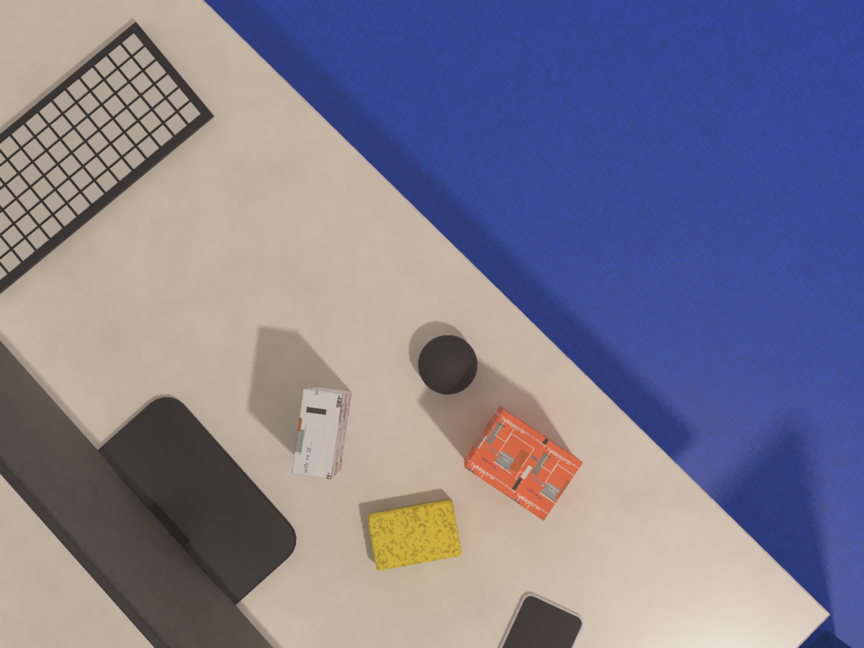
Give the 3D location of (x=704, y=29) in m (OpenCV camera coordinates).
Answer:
(0.386, -0.417, 2.728)

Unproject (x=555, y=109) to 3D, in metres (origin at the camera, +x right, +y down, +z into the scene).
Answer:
(0.175, -0.304, 2.728)

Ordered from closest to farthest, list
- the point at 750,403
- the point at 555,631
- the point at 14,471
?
1. the point at 14,471
2. the point at 555,631
3. the point at 750,403

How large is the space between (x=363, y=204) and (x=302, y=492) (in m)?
0.312

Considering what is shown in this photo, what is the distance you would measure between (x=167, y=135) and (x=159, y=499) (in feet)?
1.266

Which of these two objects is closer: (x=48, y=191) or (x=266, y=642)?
(x=266, y=642)

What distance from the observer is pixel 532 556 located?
6.692 feet

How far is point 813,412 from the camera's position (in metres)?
2.713

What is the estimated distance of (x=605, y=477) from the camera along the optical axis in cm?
204.0

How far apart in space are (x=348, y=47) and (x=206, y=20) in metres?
0.691

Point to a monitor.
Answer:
(137,534)

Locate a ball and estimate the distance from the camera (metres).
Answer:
(447,364), 1.983 metres

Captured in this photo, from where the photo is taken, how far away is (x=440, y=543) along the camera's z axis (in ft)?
6.578

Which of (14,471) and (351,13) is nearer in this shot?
(14,471)

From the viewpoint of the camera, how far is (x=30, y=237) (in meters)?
2.037

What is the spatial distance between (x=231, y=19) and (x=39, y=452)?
1.184 m

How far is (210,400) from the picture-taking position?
2048 mm

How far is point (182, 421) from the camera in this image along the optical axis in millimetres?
2038

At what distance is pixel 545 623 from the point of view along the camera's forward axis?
6.659ft
